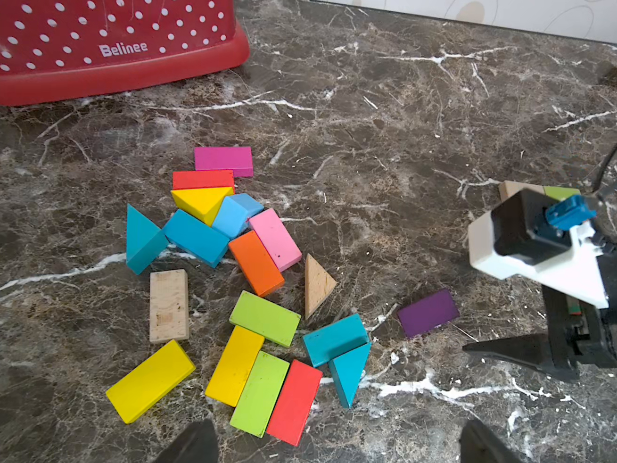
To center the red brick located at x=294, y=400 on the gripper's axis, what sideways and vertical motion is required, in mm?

Left 35 mm, down 140 mm.

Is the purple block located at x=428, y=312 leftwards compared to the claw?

No.

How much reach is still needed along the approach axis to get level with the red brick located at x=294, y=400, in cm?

Around 13.2 cm.

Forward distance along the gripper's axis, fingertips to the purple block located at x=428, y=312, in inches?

Around 8.6 in.

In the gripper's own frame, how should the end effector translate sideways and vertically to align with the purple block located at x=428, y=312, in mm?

Right 102 mm, down 114 mm.

